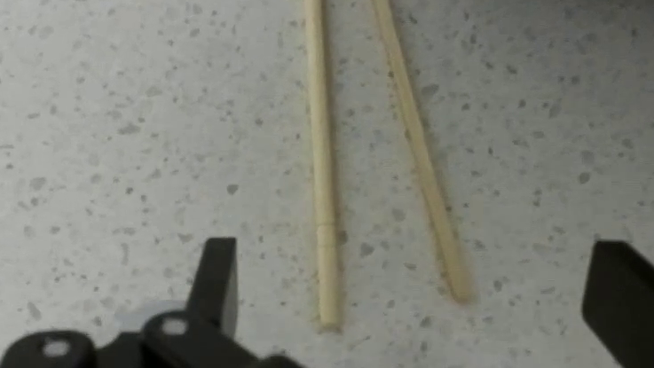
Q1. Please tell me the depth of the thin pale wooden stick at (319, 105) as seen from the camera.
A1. 20.2 cm

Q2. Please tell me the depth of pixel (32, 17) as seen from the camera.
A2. 19.4 cm

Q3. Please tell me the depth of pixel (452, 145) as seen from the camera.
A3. 21.3 cm

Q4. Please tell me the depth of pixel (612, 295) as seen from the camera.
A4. 15.2 cm

